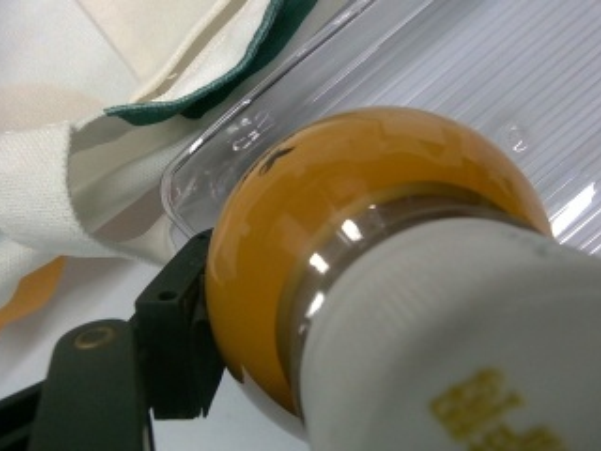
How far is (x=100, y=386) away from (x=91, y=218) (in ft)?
0.218

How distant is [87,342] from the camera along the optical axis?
0.258ft

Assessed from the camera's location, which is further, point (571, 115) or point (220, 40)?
point (571, 115)

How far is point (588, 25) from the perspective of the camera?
19.3cm

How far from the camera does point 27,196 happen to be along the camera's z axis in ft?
0.324

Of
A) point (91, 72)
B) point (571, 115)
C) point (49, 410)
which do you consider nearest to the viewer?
point (49, 410)

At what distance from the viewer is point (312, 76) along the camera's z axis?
184 millimetres

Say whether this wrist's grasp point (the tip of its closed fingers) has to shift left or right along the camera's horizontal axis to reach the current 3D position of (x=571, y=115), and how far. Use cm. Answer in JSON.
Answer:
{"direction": "right", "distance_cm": 12.2}

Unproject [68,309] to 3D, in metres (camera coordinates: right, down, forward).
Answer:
(-0.107, 0.039, 0.194)

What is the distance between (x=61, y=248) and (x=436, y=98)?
16.6 cm

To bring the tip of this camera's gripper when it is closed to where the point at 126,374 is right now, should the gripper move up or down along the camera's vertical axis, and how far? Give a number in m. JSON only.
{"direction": "down", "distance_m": 0.018}

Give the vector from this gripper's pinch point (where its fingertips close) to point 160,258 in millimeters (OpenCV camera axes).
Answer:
(-60, 3, 15)

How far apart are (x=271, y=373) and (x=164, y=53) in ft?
0.499

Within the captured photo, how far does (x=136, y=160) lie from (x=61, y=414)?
0.082 metres

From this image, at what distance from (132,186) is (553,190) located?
0.641 feet

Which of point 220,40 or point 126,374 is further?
point 220,40

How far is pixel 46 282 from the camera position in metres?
0.159

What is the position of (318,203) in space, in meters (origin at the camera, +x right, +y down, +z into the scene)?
(0.003, -0.004, 0.075)

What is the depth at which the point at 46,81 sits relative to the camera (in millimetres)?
179

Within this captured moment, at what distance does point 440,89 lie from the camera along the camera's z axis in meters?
0.192

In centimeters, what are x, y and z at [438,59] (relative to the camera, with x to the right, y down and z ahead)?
(6.6, -7.9, 18.9)

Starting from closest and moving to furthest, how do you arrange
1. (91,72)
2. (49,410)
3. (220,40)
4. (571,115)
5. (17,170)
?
(49,410), (17,170), (220,40), (91,72), (571,115)

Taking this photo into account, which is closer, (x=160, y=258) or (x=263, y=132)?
(x=160, y=258)

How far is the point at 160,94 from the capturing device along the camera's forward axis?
14.3 centimetres

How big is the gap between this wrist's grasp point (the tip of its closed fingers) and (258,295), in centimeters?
4.2

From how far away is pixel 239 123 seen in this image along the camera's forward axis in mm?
186

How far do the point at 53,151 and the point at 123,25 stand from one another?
0.104 metres
